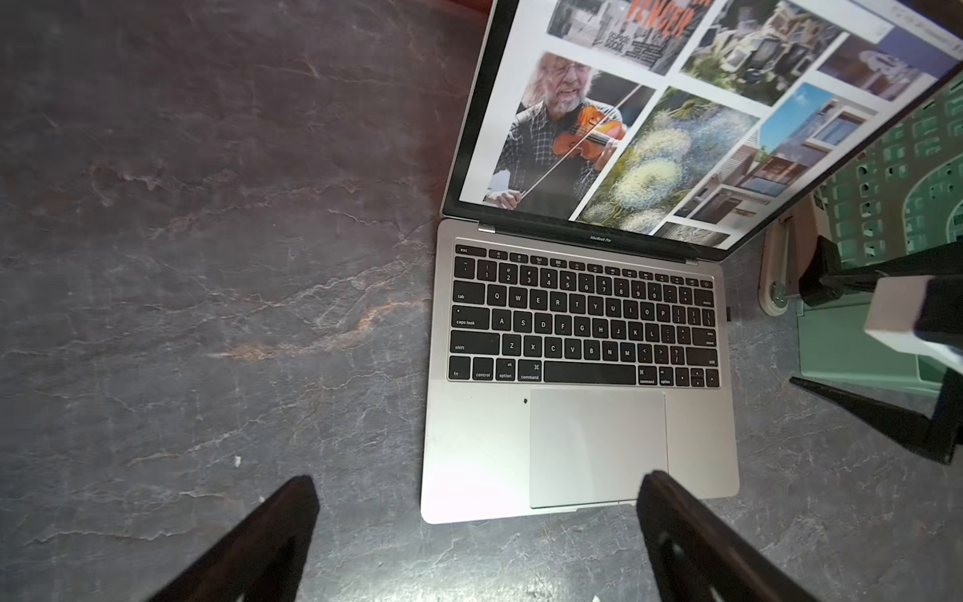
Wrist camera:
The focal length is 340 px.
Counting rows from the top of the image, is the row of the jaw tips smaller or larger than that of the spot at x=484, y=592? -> The row number is smaller for the jaw tips.
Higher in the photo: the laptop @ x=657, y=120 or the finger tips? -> The laptop @ x=657, y=120 is higher in the photo.
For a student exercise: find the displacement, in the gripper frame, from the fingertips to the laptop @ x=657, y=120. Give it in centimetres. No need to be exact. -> The laptop @ x=657, y=120 is 12 cm to the right, 9 cm up and 19 cm forward.
